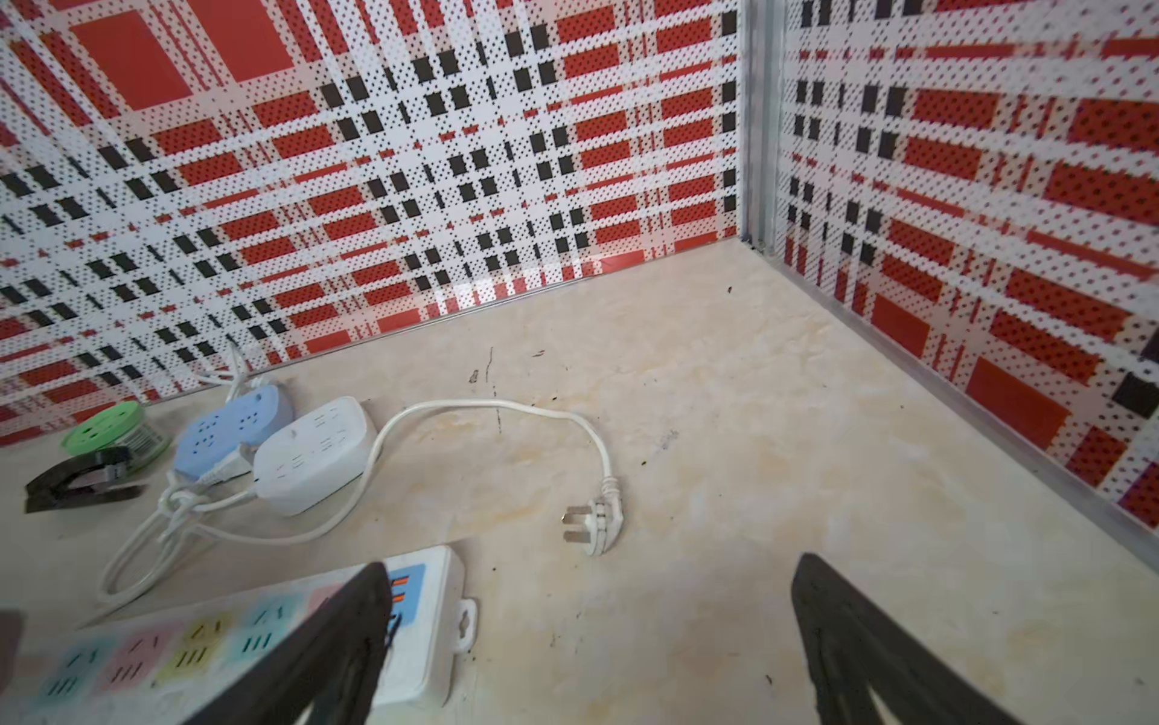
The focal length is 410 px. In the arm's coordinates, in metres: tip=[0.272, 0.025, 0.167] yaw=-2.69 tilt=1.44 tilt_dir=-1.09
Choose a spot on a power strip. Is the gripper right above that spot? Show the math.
Power strip: at (146, 668)
Where the gripper would land: below the image
Error right in the image ≈ -0.298 m
Error up in the image ≈ 0.055 m
Image right, in the arm's axes = (cos(yaw), sin(yaw)) = (cos(-2.69), sin(-2.69)) = (-0.900, -0.436)
Image up, in the arm's axes = (-sin(yaw), cos(yaw)) = (0.436, -0.900)
Move = error right · image right + error up · image up = -0.298 · (-0.900, -0.436) + 0.055 · (0.436, -0.900) = (0.292, 0.080) m
Goal = tip + move = (0.272, 0.025) + (0.292, 0.080) = (0.564, 0.105) m
Length of the move = √(0.292² + 0.080²) = 0.303 m
Lined up (within 0.02 m)? 0.303 ≥ 0.02, so no
